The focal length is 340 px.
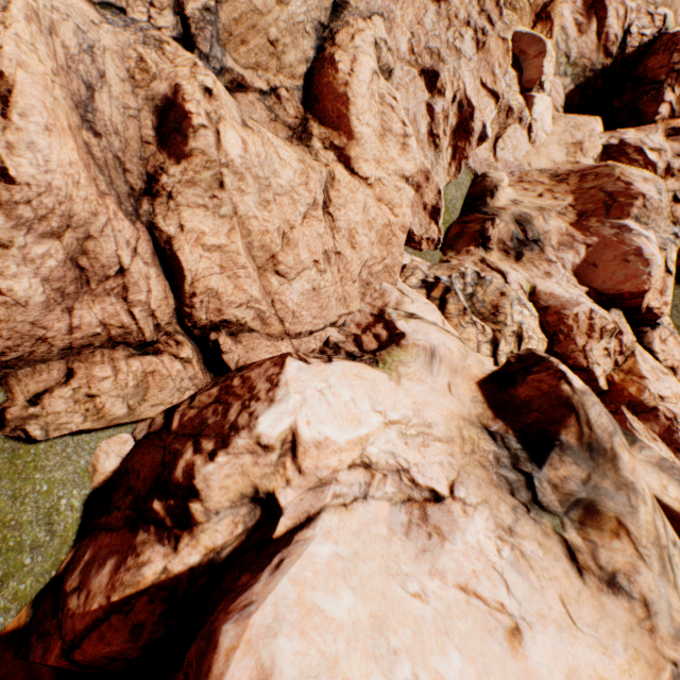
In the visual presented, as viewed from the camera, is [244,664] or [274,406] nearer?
[244,664]

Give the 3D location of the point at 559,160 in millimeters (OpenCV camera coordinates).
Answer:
(9786, -7985, 15164)

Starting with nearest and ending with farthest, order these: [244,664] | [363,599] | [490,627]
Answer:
[244,664], [363,599], [490,627]

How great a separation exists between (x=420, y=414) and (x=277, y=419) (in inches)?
130

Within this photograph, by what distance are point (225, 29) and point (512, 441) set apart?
10.3m

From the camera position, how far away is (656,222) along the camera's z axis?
36.8 ft

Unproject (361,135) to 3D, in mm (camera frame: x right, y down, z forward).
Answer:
(501, -4702, 7816)

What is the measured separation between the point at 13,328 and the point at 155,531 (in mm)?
3816

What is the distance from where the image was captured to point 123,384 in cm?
613

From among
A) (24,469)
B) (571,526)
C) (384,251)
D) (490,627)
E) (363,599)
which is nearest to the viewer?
(363,599)

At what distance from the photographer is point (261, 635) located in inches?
120

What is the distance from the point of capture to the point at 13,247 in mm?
4816

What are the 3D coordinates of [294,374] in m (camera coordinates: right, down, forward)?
(-0.81, 0.62, 6.11)

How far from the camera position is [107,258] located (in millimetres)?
5734

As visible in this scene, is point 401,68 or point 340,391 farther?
point 401,68

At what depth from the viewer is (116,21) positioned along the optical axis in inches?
231

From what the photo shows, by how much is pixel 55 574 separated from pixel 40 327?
3.82 meters

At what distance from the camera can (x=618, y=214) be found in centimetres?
1143

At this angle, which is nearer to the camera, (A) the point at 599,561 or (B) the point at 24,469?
(B) the point at 24,469

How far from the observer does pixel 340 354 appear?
8.05 meters

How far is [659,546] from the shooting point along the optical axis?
6.21m

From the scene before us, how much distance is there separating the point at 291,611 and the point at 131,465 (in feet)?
13.6

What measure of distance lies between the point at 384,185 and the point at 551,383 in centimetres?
619
